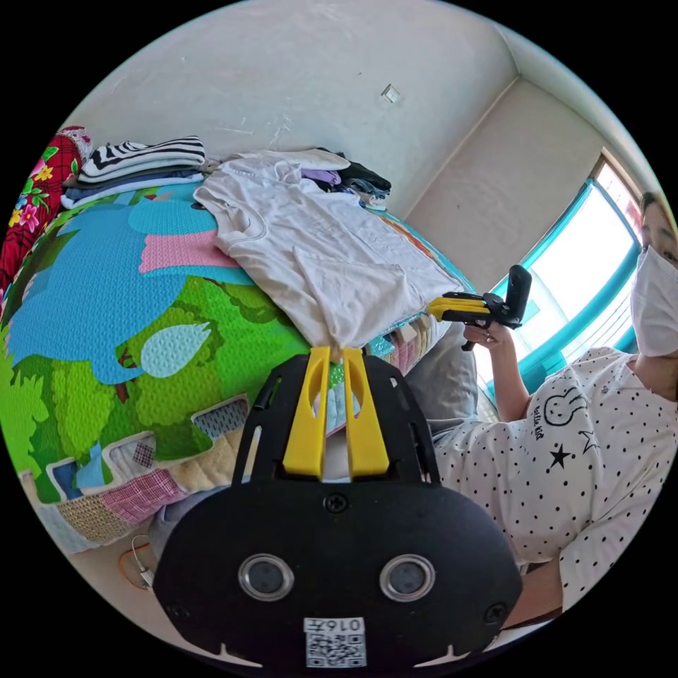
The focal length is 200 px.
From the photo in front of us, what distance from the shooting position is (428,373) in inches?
22.94

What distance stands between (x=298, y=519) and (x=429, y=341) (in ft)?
1.412

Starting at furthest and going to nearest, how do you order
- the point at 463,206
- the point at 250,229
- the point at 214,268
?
the point at 463,206, the point at 250,229, the point at 214,268

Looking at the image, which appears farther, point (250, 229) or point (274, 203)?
point (274, 203)

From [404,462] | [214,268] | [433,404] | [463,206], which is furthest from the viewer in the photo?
[463,206]

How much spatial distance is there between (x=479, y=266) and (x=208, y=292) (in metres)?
1.942

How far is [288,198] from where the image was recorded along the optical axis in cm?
43.6

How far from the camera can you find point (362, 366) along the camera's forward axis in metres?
0.104

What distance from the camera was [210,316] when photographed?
0.545 ft

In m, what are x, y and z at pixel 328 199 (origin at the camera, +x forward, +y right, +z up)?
(0.611, -0.042, 0.533)

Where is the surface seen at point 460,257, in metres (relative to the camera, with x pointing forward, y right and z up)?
(1.492, 1.078, 0.795)

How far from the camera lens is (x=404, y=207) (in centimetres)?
153.8

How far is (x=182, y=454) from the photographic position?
101 millimetres

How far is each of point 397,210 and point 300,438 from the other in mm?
2008

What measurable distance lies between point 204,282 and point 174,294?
0.037 metres

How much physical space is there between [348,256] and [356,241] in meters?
0.088

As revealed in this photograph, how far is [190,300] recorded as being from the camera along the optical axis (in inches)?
6.38

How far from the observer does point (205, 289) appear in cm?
17.7

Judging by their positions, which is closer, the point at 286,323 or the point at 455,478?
the point at 286,323

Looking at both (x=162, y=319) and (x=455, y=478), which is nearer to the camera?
(x=162, y=319)

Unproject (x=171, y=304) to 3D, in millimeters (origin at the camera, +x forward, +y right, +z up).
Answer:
(149, -163, 41)

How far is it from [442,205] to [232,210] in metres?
1.902

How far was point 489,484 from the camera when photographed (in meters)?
0.216
